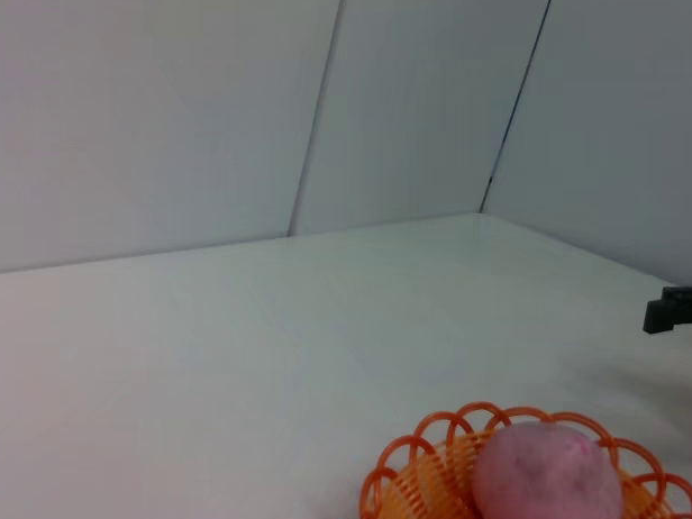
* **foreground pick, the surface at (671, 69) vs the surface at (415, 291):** The surface at (415, 291).
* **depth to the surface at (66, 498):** 10.9 in.
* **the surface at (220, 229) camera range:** 22.4 in.
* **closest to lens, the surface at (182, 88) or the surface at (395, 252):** The surface at (182, 88).
